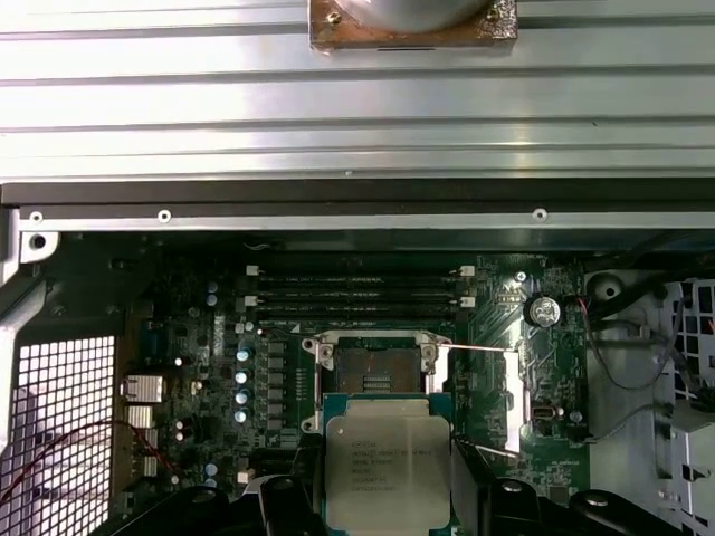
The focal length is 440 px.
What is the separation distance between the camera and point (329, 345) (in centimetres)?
30.2

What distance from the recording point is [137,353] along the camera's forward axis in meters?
0.295

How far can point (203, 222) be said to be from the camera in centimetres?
16.3

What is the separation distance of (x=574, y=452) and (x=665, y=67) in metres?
0.291

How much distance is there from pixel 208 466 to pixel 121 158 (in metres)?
0.242

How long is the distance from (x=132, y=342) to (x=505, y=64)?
0.337 meters

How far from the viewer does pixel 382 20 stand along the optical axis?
1.075 feet

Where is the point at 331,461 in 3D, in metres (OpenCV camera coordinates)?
(-0.009, 0.064, 0.151)

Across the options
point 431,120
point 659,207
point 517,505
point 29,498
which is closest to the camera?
point 517,505

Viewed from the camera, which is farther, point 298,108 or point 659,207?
point 298,108

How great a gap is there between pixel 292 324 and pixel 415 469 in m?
0.174

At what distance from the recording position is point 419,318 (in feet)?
0.995

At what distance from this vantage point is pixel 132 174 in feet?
1.127

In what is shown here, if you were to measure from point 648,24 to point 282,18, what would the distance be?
0.921 feet

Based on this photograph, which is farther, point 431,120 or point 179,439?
point 431,120

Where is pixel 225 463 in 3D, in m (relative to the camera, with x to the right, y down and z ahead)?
(-0.090, 0.130, 0.301)

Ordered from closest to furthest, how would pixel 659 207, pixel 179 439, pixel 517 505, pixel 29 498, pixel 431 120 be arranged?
1. pixel 517 505
2. pixel 659 207
3. pixel 29 498
4. pixel 179 439
5. pixel 431 120

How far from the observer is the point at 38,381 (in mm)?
211

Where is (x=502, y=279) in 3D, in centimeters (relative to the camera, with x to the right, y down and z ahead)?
(10.1, 0.4, 30.6)

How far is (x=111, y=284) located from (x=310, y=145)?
6.91 inches

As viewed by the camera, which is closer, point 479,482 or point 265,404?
point 479,482

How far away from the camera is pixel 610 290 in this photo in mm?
316

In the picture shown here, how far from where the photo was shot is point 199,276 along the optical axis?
31.4 cm
